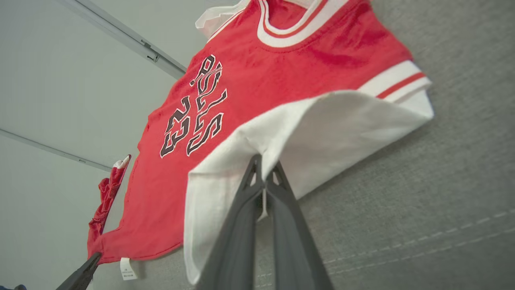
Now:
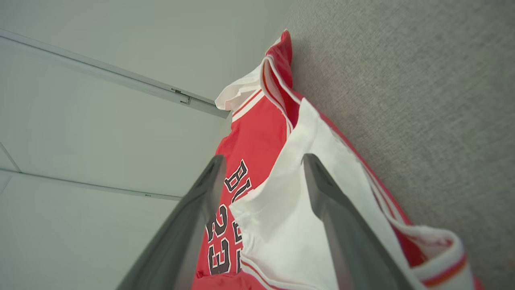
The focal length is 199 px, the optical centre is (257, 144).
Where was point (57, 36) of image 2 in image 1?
out of view
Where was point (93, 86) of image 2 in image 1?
[55, 13]
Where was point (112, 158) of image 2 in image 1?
[50, 104]
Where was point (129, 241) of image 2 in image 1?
[46, 206]
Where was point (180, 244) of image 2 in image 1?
on the gripper
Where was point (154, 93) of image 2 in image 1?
[121, 40]
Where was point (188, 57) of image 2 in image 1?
[167, 12]
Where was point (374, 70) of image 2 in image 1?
out of view
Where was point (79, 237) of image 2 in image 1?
out of view
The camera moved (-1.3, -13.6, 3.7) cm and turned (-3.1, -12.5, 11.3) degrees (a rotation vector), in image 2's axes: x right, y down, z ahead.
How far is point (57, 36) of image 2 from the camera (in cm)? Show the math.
In image 1: out of view, so can't triangulate
Depth by eye ≈ 53.4 cm
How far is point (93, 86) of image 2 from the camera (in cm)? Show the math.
In image 1: (55, 13)
Lens distortion: too large to triangulate
Depth by eye ≈ 67.6 cm
